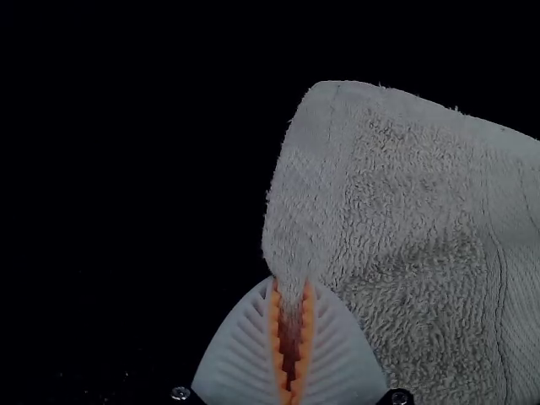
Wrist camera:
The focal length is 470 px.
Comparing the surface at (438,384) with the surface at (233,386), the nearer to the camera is the surface at (233,386).
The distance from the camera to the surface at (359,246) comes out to 15.0 cm.
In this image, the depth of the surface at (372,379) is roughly 10.3 cm.
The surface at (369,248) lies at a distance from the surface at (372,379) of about 5.4 cm.
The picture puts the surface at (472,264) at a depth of 14.9 cm.
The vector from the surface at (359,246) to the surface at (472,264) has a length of 4.1 cm.
